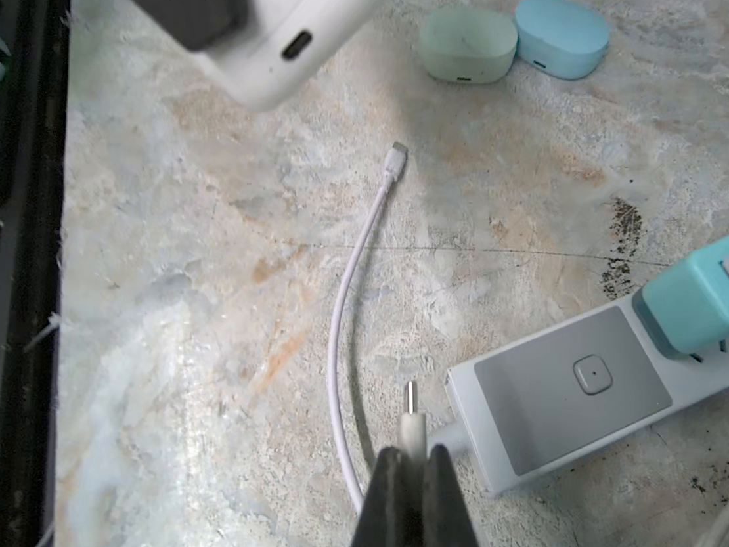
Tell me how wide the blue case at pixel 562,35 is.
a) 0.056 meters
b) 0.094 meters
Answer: a
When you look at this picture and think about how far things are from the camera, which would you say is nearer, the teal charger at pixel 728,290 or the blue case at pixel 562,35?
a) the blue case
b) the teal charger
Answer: b
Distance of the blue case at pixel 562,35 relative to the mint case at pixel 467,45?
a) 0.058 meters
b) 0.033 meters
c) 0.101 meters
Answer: a
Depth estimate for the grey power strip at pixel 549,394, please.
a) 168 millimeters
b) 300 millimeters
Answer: a
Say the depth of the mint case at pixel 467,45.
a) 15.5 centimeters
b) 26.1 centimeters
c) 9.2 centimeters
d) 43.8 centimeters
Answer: b
